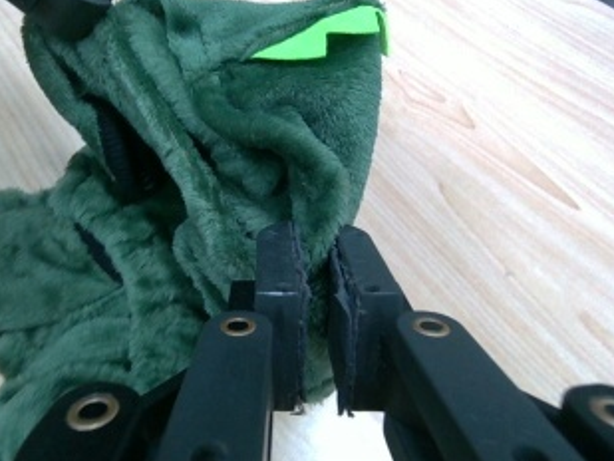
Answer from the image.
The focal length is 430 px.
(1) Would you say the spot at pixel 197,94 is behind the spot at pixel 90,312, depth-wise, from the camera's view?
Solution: No
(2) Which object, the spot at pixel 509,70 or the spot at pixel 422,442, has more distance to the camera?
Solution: The spot at pixel 509,70
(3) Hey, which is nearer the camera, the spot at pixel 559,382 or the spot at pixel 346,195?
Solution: The spot at pixel 346,195
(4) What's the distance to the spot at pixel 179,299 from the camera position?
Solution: Roughly 6.2 inches
